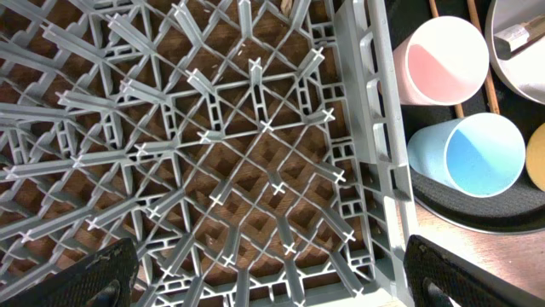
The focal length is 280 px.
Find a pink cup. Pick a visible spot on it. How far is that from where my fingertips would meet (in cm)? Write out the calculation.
Where the fingertips would meet: at (270, 252), depth ≈ 9.5 cm
Pink cup: at (441, 55), depth ≈ 26.1 cm
Ahead = object depth - fingertip depth = 26.1 - 9.5 = 16.6 cm
Right of the fingertips ≈ 16.1 cm
Down from the fingertips ≈ -12.7 cm
Straight-line distance = √(ahead² + right² + down²) = √(16.6² + 16.1² + (-12.7)²) = 26.4 cm
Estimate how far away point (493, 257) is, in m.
0.350
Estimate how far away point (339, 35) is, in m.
0.298
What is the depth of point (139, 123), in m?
0.301
